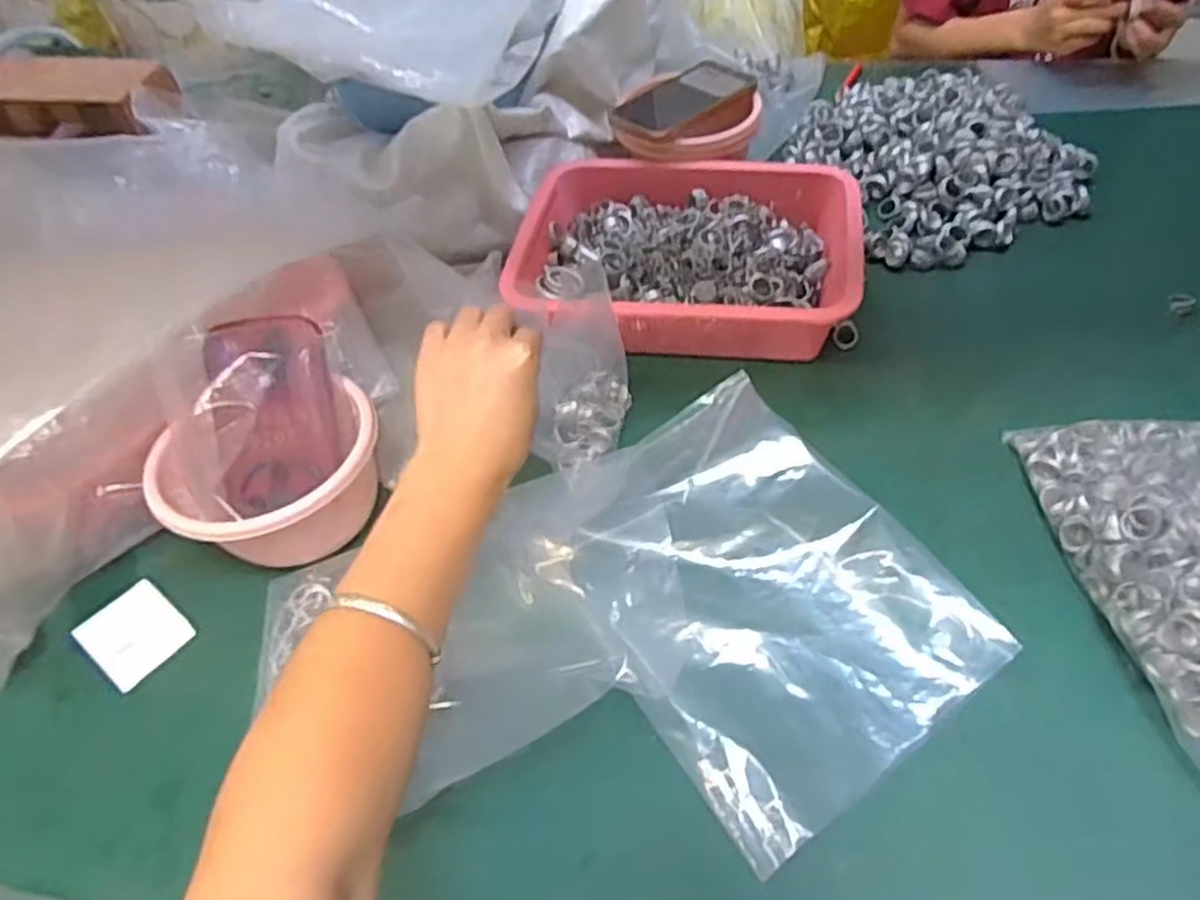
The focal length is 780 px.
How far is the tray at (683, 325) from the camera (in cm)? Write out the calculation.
Endpoints: (510, 247), (867, 266)
Real span ≈ 33.5 cm
Span in the image = sqrt((867 - 510)^2 + (266 - 247)^2) = 358 px
Distance = focal length * real span / span in the image = 780 * 33.5 / 358 = 73.0 cm
